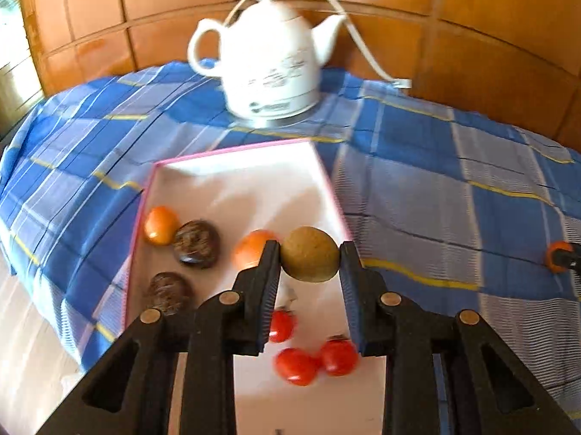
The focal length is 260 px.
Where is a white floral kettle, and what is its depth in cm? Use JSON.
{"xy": [273, 57], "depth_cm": 30.7}
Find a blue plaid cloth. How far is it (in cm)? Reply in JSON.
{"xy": [454, 202], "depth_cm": 27.4}
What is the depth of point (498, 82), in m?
0.40
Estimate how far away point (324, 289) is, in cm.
19.9
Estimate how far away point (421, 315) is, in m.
0.07
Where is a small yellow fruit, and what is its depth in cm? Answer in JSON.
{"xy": [309, 254], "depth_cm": 10.8}
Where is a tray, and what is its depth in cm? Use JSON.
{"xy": [275, 187], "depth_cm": 28.2}
